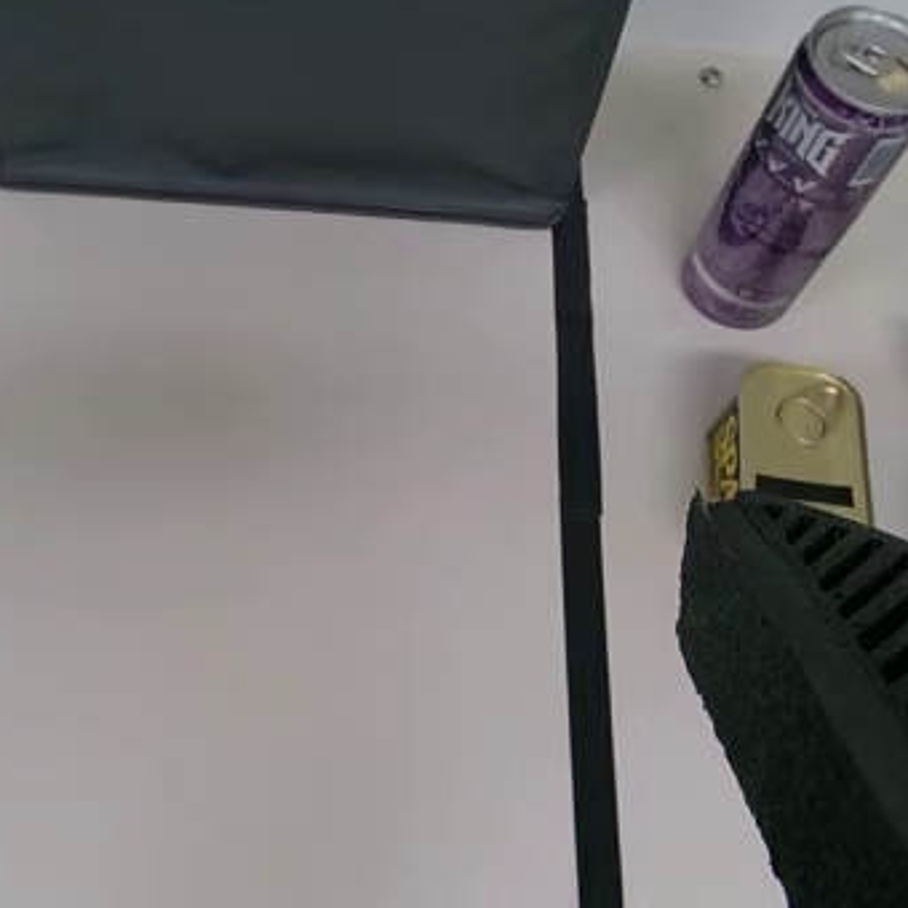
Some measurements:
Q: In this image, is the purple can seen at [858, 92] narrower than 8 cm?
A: yes
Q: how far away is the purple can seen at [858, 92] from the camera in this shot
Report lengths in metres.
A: ~0.392 m
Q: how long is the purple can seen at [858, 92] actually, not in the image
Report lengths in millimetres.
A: ~153 mm
